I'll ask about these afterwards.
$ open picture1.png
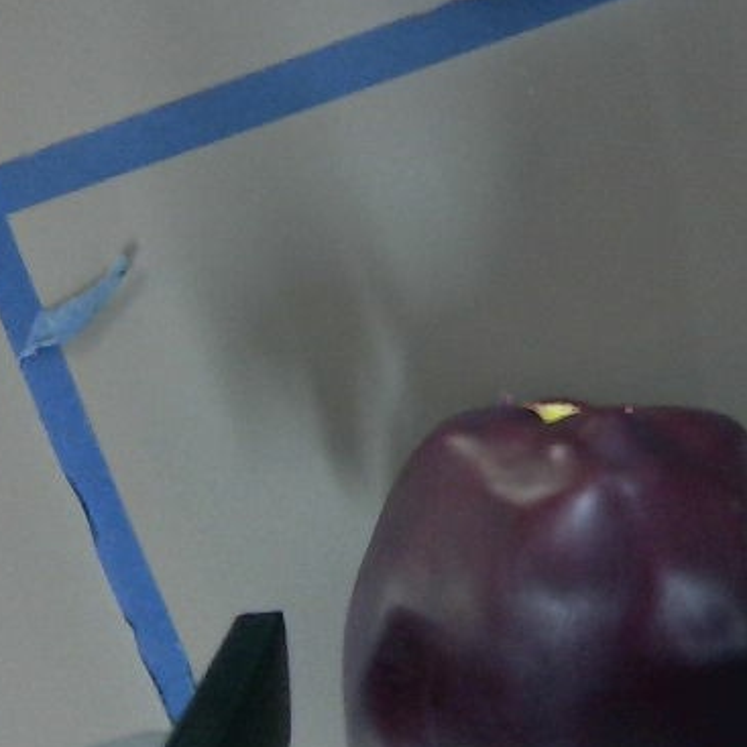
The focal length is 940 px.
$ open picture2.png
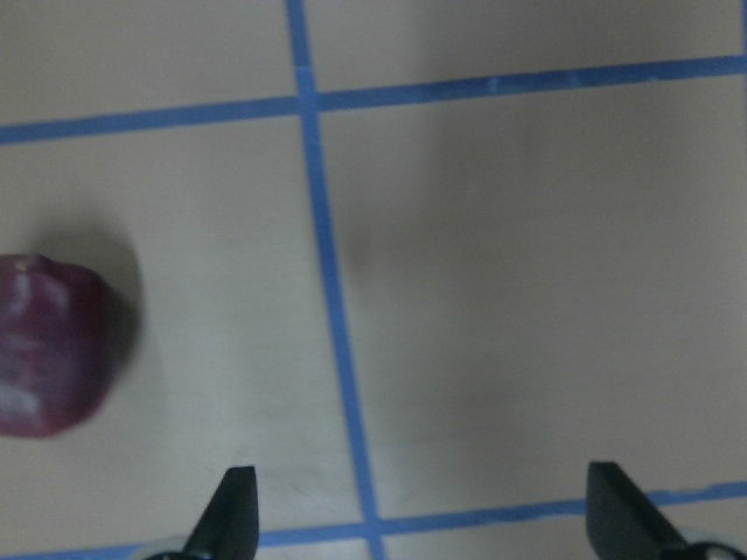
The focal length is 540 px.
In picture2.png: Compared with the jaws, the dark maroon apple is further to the left in the image.
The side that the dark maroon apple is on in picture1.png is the right.
